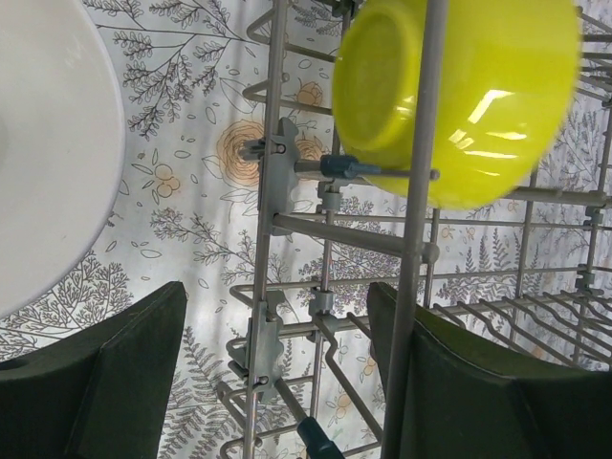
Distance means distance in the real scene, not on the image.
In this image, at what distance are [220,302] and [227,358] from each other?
0.123 ft

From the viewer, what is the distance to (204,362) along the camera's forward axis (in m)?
0.248

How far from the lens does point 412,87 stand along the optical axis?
0.152 meters

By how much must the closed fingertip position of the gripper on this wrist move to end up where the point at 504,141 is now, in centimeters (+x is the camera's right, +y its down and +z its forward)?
(8.1, -5.2, 0.1)

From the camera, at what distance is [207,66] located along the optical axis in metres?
0.225

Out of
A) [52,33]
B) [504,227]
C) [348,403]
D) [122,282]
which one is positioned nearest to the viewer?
[52,33]

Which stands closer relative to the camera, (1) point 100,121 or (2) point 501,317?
(1) point 100,121

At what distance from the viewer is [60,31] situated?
0.120 meters

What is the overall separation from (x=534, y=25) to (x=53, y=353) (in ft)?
0.558

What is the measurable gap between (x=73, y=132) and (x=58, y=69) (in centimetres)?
2.1

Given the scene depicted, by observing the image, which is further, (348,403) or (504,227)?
(504,227)

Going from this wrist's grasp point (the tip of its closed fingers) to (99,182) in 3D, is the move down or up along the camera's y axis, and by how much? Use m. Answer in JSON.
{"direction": "up", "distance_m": 0.035}

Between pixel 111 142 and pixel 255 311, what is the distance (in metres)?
0.085

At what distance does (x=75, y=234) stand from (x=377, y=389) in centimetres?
27.3

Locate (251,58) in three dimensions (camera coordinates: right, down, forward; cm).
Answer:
(-3.2, -9.9, 23.9)

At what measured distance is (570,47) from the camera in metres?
0.146

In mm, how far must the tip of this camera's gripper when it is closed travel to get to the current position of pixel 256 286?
22

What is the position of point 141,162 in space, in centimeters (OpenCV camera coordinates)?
(-8.8, -3.6, 21.4)

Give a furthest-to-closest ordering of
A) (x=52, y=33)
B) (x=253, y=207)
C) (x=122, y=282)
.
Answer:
(x=253, y=207) > (x=122, y=282) > (x=52, y=33)

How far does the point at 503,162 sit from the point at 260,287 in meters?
0.104

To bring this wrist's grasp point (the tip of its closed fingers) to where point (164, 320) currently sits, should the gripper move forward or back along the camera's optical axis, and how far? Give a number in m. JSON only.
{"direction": "back", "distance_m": 0.030}

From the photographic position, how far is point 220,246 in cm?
24.3

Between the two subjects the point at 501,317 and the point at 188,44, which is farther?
the point at 501,317

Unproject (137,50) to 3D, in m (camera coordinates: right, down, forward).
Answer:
(-0.087, -0.092, 0.206)

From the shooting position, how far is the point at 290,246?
269mm

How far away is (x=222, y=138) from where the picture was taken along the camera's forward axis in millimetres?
235

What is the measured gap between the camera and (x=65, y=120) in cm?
14.0
